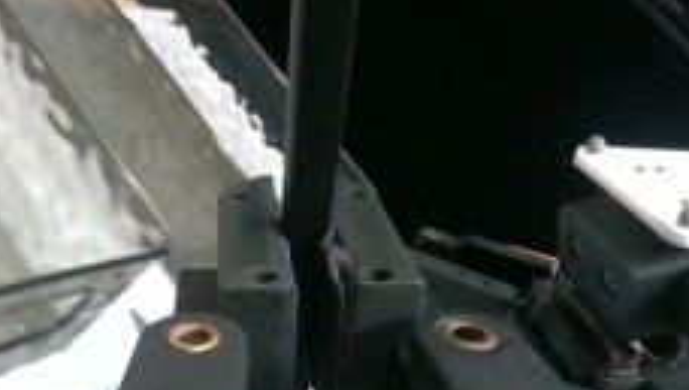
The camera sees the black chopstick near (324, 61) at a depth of 3 inches.
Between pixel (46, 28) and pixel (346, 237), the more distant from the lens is pixel (46, 28).
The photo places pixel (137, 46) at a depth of 14 inches.
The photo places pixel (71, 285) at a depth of 8 inches.
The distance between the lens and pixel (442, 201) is 46 inches.
